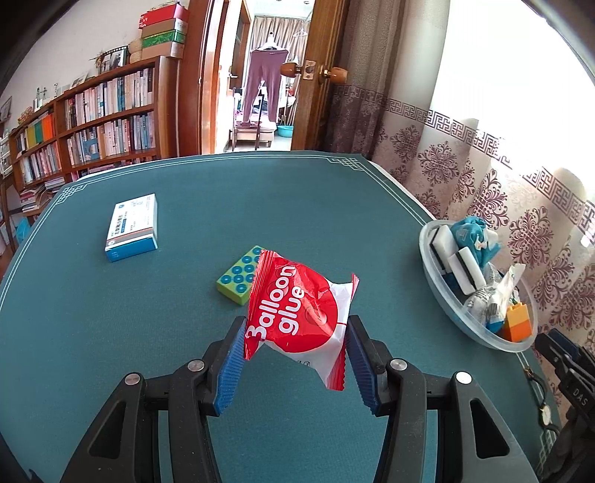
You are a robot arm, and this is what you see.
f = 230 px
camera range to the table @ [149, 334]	0.156 m
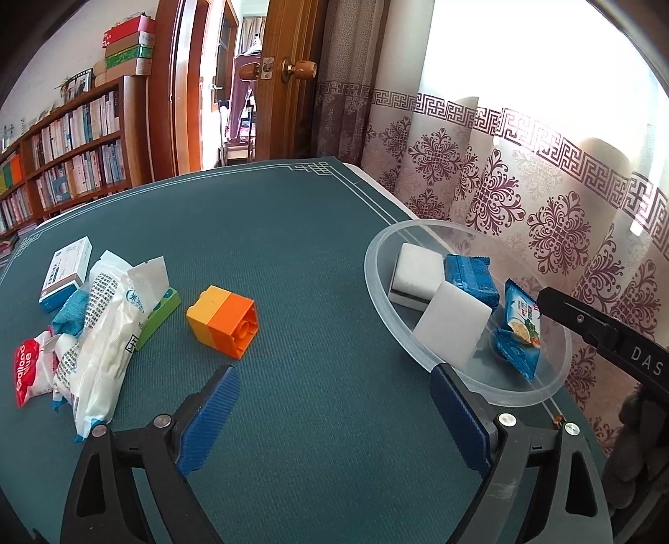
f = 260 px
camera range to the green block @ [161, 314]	0.172 m
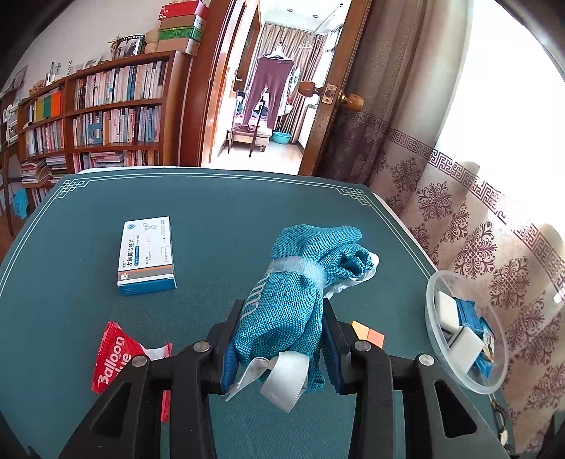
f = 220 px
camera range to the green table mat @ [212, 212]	0.310 m
